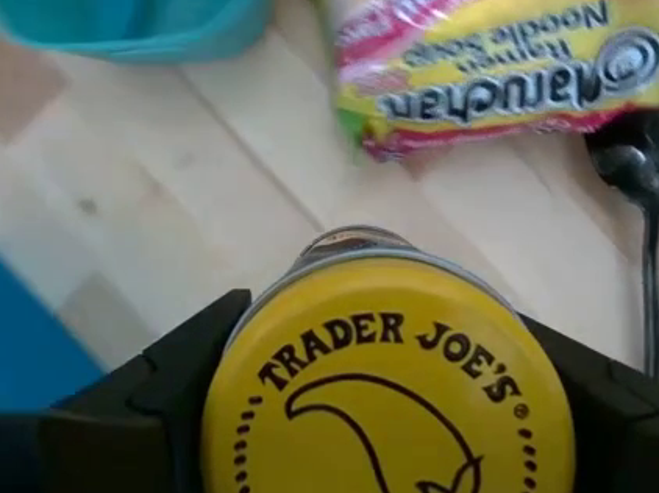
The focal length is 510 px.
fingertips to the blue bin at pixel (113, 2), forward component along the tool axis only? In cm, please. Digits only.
15.1
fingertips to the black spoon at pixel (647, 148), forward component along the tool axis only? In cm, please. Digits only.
10.1
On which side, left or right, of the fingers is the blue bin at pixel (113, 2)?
left
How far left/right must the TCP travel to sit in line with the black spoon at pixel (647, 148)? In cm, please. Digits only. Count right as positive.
+12.1
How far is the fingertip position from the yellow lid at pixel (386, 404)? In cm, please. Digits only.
4.7
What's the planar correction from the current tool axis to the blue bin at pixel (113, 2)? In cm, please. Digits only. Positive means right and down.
-10.1, -7.2
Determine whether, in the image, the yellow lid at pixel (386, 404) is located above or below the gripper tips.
below
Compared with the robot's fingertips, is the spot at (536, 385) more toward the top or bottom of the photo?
bottom
